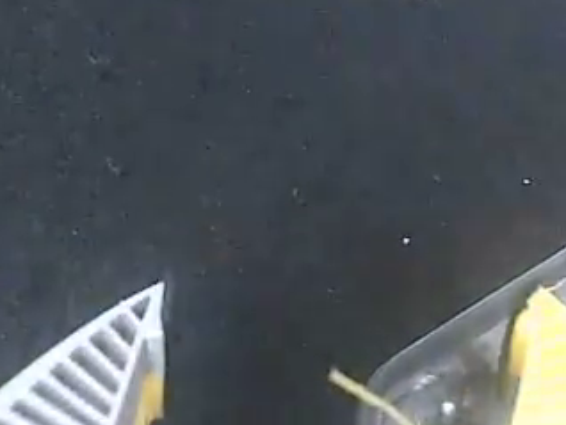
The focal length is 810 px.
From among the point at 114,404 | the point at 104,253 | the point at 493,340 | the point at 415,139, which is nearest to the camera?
the point at 114,404

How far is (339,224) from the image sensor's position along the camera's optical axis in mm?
214

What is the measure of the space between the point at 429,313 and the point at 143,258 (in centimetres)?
7.5

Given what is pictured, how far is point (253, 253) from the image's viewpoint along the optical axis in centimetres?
20.3

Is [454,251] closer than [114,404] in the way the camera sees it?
No

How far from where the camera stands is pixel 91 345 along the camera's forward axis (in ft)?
0.387

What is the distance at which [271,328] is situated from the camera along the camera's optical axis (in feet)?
0.646

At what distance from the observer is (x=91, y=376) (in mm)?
112

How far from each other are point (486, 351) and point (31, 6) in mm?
144

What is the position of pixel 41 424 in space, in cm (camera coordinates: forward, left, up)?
(10.2, 3.0, -2.7)

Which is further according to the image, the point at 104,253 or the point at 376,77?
the point at 376,77

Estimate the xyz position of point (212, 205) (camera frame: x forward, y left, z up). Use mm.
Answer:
(205, 18, 2)

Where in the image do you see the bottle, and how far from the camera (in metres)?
(451, 393), 0.154 metres

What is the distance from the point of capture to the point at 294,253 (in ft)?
0.678

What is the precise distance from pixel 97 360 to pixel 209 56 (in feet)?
0.409

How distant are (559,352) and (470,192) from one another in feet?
0.370

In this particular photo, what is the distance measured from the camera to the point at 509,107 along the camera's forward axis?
24.6 centimetres

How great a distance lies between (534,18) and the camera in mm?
264
